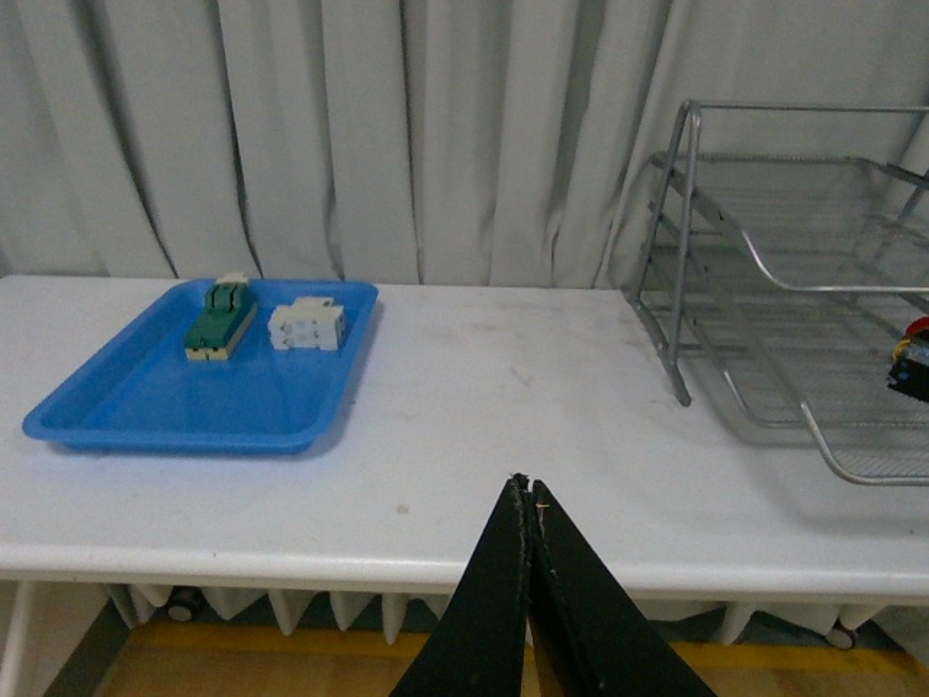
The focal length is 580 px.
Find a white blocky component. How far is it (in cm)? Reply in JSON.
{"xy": [311, 323], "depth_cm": 63.4}
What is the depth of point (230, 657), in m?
1.005
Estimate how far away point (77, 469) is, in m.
0.483
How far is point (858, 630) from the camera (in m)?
1.063
